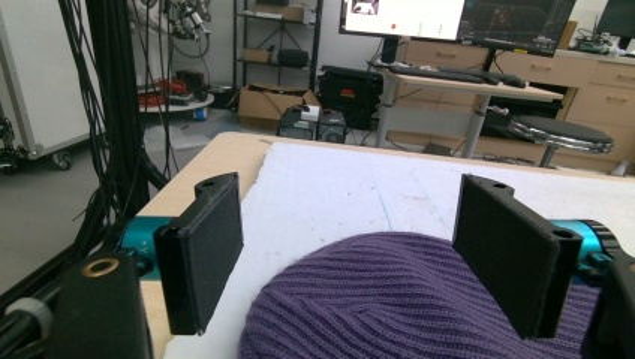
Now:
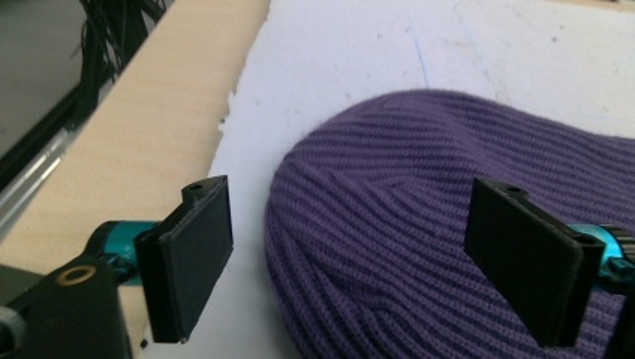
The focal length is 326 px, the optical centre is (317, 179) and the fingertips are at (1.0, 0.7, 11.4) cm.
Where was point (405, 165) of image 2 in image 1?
[370, 293]
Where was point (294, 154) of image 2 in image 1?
[270, 285]
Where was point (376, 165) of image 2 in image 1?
[344, 294]
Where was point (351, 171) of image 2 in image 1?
[321, 299]
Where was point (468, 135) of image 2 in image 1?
[426, 267]
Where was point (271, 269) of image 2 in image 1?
out of view
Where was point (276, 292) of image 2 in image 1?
out of view
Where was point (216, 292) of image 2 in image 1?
out of view
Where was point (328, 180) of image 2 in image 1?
[300, 307]
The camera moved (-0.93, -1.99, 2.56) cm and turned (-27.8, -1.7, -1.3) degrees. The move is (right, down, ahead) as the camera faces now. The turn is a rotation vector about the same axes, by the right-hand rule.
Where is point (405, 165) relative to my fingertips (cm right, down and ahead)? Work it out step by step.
Same point in image 1: (370, 293)
Lens distortion: small
With the camera's turn undone = (370, 293) rotated by (27.8, 1.7, 1.3) degrees = (377, 132)
Disparity in y = 132 − 165 = -33 px
Pixels from centre = 132 − 179 = -47 px
Depth = (focal length × move down − pixels from centre × move ahead) ÷ disparity = (326 × (-1.99) − (-47) × 2.56) ÷ (-33) = (-648.74 − (-120.32)) ÷ (-33) = -528.42 ÷ (-33) = 16.0 cm
Right of the camera = (x − centre x) × depth ÷ focal length = (405 − 317) × 16.0 ÷ 326 = 4.3 cm
Down from the camera = (y − centre y) × depth ÷ focal length = (165 − 179) × 16.0 ÷ 326 = -0.7 cm
From the fingertips = (right, down, depth) − fingertips = (4.3, -0.7, 16.0) − (1.0, 0.7, 11.4) = (3.3, -1.4, 4.6) cm
Would the fingertips close on that exact spot? no
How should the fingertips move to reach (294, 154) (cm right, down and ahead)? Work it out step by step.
Same point in image 1: (270, 285)
Lens distortion: small
With the camera's turn undone = (270, 285) rotated by (27.8, 1.7, 1.3) degrees = (281, 122)
Disparity in y = 122 − 154 = -32 px
Pixels from centre = 122 − 179 = -57 px
Depth = (focal length × move down − pixels from centre × move ahead) ÷ disparity = (326 × (-1.99) − (-57) × 2.56) ÷ (-32) = (-648.74 − (-145.92)) ÷ (-32) = -502.82 ÷ (-32) = 15.7 cm
Right of the camera = (x − centre x) × depth ÷ focal length = (294 − 317) × 15.7 ÷ 326 = -1.1 cm
Down from the camera = (y − centre y) × depth ÷ focal length = (154 − 179) × 15.7 ÷ 326 = -1.2 cm
From the fingertips = (right, down, depth) − fingertips = (-1.1, -1.2, 15.7) − (1.0, 0.7, 11.4) = (-2.1, -1.9, 4.3) cm
Would the fingertips close on that exact spot? no
